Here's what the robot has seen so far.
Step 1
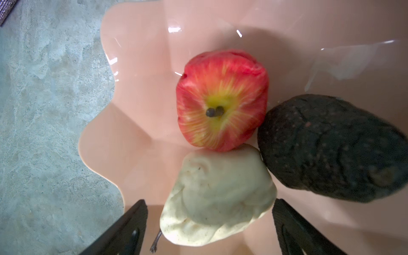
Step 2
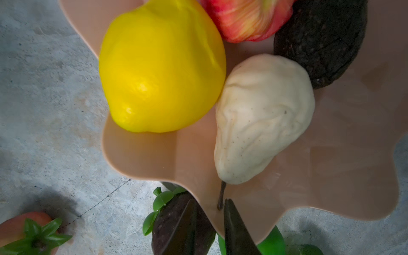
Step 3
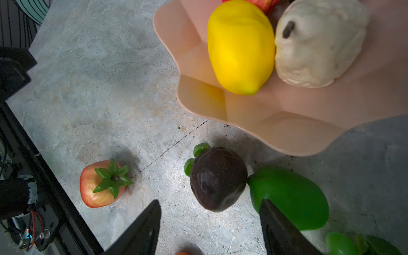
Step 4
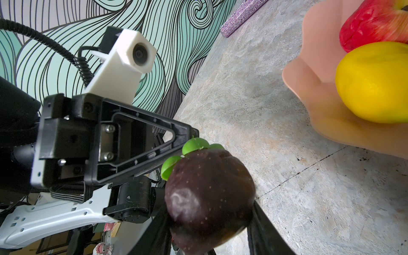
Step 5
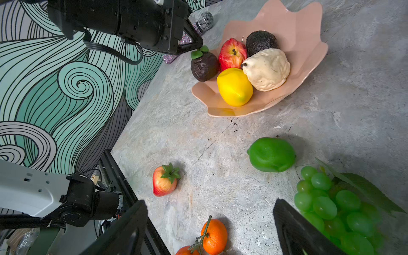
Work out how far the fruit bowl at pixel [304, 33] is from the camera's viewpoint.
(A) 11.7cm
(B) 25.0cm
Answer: (B)
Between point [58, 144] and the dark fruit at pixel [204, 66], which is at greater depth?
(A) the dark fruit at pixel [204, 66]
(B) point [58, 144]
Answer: (B)
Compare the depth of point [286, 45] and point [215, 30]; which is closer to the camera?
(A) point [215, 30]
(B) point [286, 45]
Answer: (B)
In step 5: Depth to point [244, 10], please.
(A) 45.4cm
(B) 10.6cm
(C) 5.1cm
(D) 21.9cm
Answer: (A)
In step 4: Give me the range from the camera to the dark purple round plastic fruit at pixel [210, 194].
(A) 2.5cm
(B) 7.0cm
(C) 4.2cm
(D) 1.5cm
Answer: (B)
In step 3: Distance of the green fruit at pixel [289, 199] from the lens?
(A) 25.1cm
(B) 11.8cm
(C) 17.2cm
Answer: (B)
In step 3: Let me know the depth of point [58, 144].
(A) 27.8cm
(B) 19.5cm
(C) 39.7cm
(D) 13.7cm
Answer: (A)
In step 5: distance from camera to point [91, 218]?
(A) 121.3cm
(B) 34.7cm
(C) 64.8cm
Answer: (B)
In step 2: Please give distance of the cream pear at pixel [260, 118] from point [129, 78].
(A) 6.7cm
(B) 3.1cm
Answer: (A)
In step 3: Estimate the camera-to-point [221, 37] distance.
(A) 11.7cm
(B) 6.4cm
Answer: (A)
